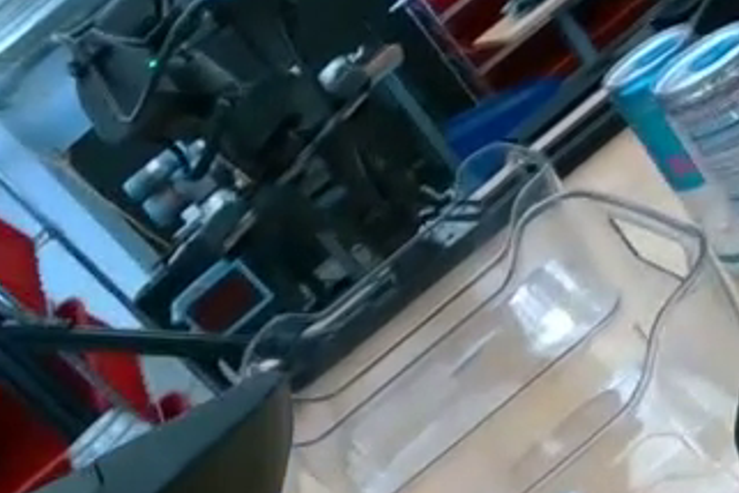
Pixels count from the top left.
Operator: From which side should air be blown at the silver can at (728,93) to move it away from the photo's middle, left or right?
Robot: left
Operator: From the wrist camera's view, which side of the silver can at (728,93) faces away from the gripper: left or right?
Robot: right
